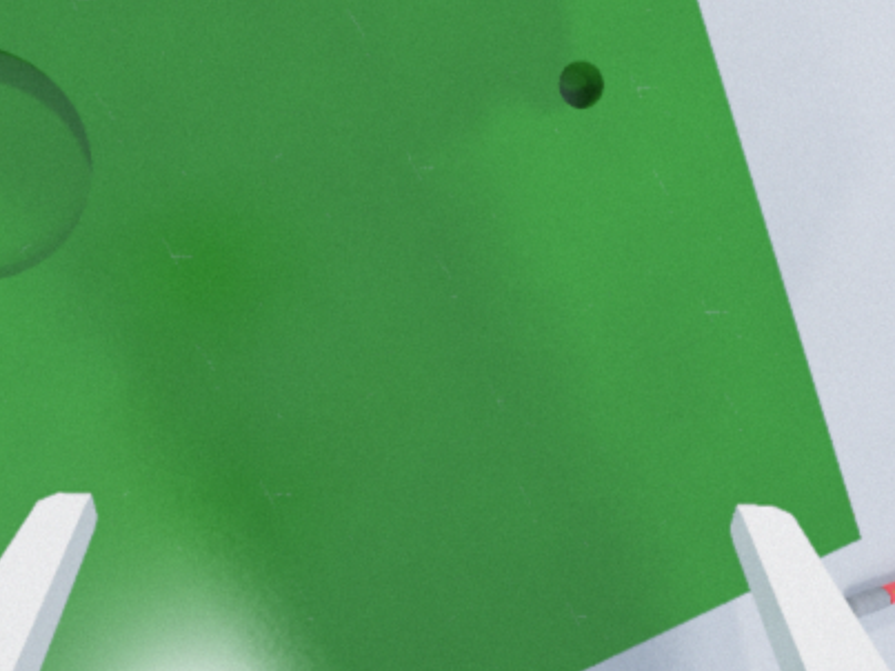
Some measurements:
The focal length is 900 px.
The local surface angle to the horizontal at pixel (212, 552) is 0 degrees.
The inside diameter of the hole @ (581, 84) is 1.1 cm.
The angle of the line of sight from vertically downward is 15 degrees.
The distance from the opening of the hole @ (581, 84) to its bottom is 0.8 cm.
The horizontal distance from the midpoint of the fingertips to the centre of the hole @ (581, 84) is 9.0 cm.
